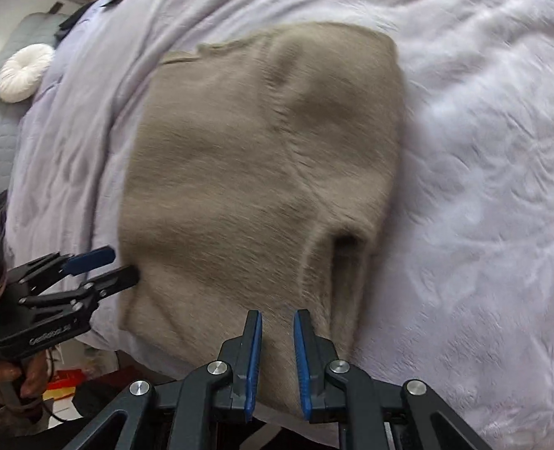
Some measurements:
Tell me how far into the scene the spot at (431, 219) sits, measured from the camera. (in inches)
5.1 inches
Point to the taupe fuzzy knit garment, then give the depth in inches.
(266, 170), 5.9 inches
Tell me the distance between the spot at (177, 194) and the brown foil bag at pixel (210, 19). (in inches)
not in the image
